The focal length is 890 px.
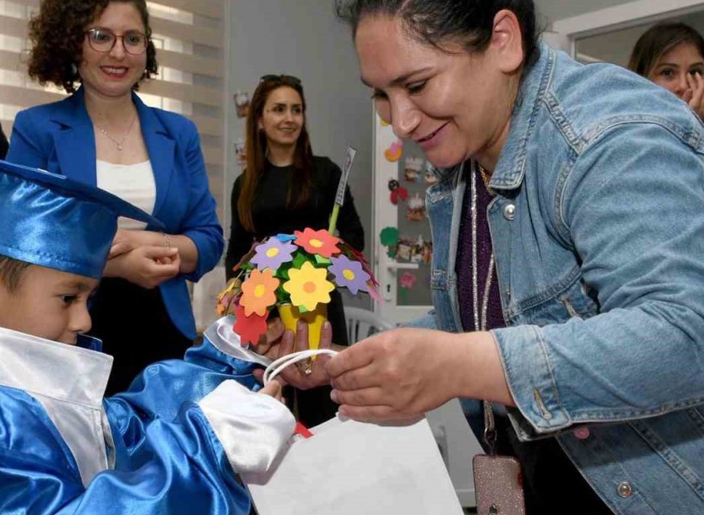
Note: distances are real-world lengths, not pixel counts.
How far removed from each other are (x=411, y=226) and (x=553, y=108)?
11.2 ft

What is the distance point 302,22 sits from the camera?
488 centimetres

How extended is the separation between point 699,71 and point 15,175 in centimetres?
216

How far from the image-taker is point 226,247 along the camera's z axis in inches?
176

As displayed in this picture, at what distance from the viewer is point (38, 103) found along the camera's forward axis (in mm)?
3917

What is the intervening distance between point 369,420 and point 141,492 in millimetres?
283

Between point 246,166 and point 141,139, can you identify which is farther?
point 246,166

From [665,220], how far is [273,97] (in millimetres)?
2947

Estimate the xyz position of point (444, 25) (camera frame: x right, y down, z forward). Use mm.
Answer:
(107, -267, 1039)

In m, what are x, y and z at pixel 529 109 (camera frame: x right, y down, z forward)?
(0.21, -0.18, 1.07)

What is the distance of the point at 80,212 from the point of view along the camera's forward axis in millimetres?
1232

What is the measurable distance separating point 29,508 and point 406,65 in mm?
680

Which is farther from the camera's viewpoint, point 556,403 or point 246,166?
point 246,166

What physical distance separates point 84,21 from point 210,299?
2115mm

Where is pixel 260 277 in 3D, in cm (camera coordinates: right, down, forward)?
(-12, 3, 117)

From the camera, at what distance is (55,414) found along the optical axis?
1196mm

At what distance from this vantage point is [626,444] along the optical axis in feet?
3.23

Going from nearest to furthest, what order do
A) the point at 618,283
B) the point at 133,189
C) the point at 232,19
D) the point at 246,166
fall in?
the point at 618,283 → the point at 133,189 → the point at 246,166 → the point at 232,19

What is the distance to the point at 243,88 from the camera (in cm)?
459

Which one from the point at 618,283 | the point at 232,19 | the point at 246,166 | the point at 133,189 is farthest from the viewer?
the point at 232,19

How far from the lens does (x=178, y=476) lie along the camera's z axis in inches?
40.9

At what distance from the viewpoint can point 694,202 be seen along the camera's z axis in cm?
87

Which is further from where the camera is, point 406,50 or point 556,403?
point 406,50
